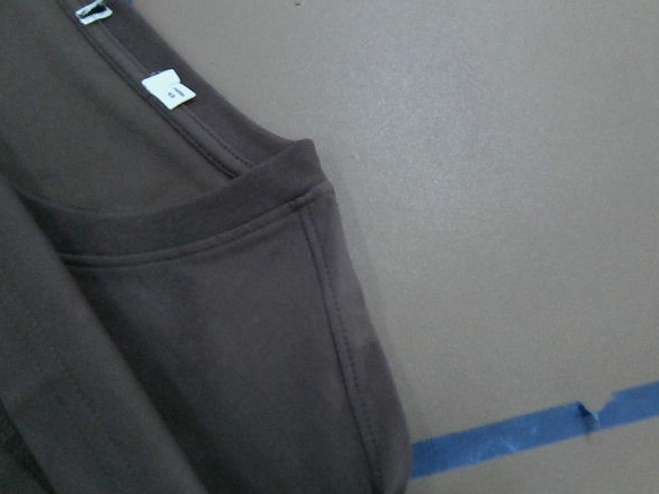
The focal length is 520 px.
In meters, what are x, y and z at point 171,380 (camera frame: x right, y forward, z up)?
(-0.051, 0.169, -0.043)

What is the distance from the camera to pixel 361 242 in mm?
186

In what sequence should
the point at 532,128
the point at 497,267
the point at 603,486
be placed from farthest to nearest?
1. the point at 532,128
2. the point at 497,267
3. the point at 603,486

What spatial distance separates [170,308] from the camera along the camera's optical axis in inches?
6.96

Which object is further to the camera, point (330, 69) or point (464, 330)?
point (330, 69)

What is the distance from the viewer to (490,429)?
0.530 feet

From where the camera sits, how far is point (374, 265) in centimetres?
18.2

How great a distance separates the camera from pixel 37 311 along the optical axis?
6.60 inches

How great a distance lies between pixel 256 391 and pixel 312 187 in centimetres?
7.4

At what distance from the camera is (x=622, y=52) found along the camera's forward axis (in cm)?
21.4

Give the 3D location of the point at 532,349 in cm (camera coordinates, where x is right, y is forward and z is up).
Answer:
(6.7, 17.0, -3.4)

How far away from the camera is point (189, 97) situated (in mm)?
207

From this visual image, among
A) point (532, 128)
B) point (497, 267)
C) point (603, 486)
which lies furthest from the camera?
point (532, 128)

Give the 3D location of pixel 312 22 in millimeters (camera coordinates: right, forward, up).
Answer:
(-7, 223, 95)

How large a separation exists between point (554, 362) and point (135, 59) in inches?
7.69

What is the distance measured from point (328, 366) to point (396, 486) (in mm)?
41

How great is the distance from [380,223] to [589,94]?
10.2 centimetres

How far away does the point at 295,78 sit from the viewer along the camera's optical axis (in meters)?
0.21

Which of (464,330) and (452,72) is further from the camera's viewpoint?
(452,72)

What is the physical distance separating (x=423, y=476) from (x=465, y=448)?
0.02m

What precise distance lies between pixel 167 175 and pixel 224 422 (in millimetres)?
91

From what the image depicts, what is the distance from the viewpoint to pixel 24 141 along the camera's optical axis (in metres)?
0.20
